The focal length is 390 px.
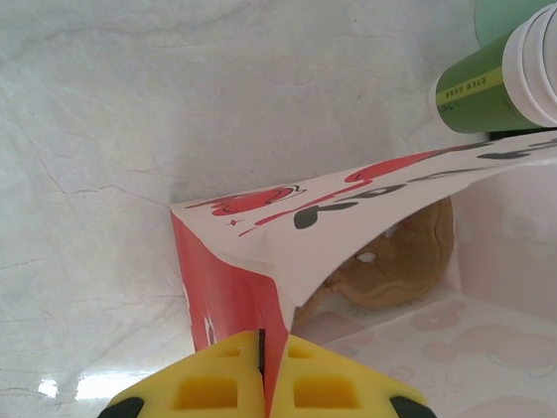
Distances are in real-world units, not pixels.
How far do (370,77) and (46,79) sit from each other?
0.871 ft

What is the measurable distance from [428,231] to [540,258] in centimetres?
8.2

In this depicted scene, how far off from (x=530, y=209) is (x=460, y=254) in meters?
0.067

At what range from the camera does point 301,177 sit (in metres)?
0.335

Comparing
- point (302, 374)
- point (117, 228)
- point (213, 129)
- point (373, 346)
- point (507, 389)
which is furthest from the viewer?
point (213, 129)

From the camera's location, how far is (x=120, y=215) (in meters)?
0.291

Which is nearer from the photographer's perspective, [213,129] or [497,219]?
[497,219]

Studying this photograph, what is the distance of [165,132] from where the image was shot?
0.301m

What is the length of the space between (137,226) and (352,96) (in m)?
0.215

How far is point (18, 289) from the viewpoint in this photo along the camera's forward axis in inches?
10.66

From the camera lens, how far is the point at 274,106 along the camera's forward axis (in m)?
0.327

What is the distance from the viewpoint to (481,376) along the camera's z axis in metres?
0.217

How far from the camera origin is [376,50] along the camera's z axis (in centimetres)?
35.5

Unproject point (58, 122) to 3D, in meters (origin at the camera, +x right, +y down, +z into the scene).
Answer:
(-0.162, -0.063, 0.278)

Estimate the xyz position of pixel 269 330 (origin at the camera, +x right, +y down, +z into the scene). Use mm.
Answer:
(-2, 25, 80)

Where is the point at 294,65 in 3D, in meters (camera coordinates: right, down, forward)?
(0.013, -0.123, 0.332)

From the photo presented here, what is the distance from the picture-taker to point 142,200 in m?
0.296

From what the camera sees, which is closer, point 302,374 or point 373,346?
point 302,374

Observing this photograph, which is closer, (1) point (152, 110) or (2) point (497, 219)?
(2) point (497, 219)

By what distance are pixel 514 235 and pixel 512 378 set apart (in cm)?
9.7

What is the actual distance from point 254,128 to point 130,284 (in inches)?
6.22

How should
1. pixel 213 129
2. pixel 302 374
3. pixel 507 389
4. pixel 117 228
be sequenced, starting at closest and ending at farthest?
pixel 302 374, pixel 507 389, pixel 117 228, pixel 213 129

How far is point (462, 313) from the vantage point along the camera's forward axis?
0.281 meters
